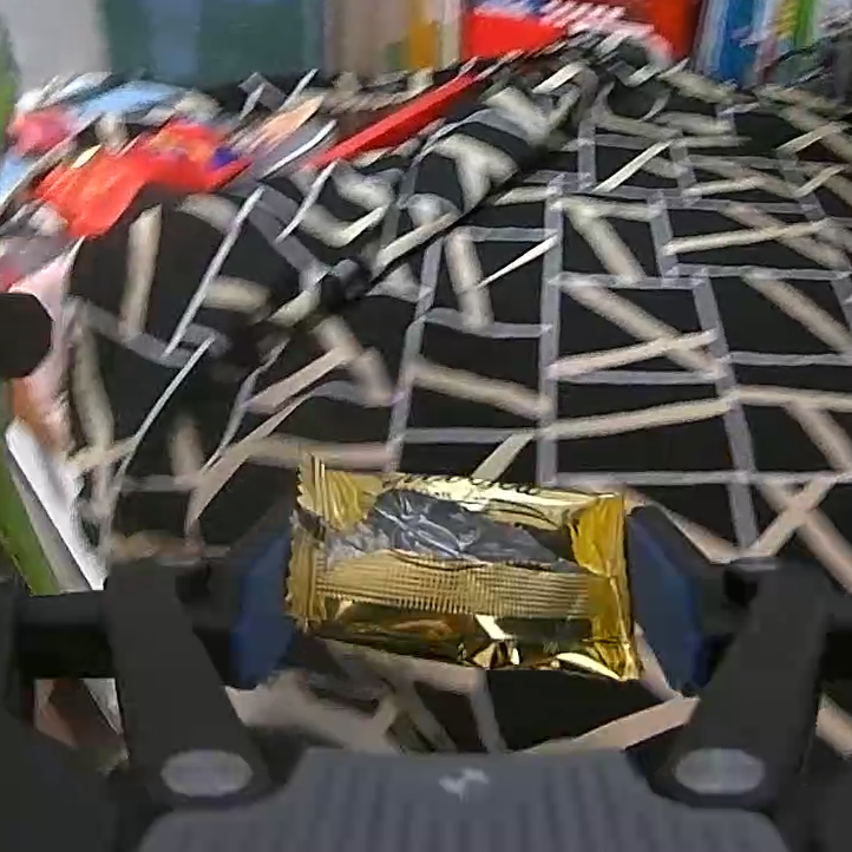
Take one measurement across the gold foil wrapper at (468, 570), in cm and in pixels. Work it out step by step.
Real size ≈ 2.8 cm
Opposite edges: (458, 663), (479, 481)
Size in the image = sqrt((479 - 458)^2 + (663 - 481)^2) = 183 px
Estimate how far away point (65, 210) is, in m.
0.435
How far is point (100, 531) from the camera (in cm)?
35.5
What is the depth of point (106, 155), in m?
0.450
